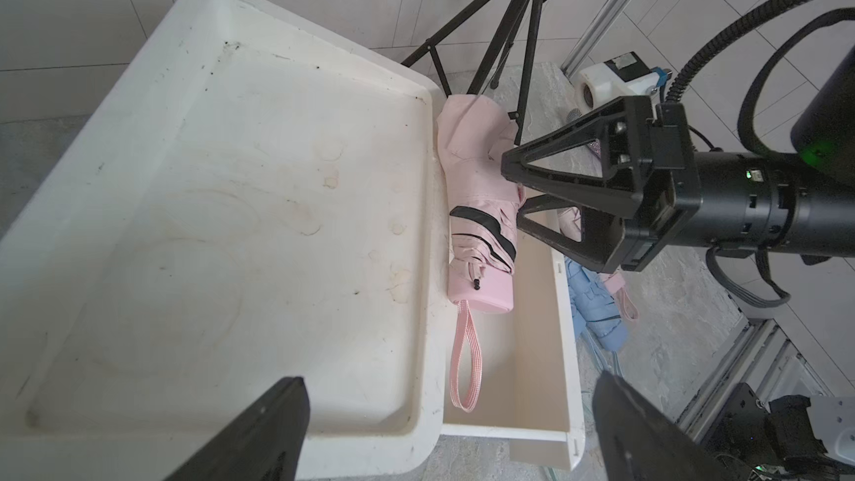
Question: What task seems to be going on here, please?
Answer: A robot seems to be picking up or putting away a folded umbrella at a storage box.

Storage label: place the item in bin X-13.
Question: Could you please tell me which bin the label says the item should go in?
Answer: The label says it should go in bin X-13.

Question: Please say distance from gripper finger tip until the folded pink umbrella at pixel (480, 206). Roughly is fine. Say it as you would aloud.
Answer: fifteen centimetres

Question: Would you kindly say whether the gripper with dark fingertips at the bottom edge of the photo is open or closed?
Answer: It is open, with its two fingertips spread apart.

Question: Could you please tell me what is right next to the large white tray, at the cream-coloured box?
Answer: A folded pink umbrella

